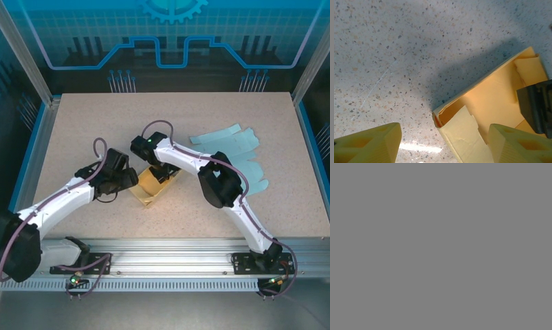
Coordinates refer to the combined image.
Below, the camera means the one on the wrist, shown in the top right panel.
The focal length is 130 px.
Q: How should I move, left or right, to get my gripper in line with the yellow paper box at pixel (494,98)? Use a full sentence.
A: Relative to the end effector, the yellow paper box at pixel (494,98) falls on the right.
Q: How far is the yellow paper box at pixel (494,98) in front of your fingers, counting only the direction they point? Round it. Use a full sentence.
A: Only counting the approach direction, the yellow paper box at pixel (494,98) is forward of the fingertip plane by 10 cm.
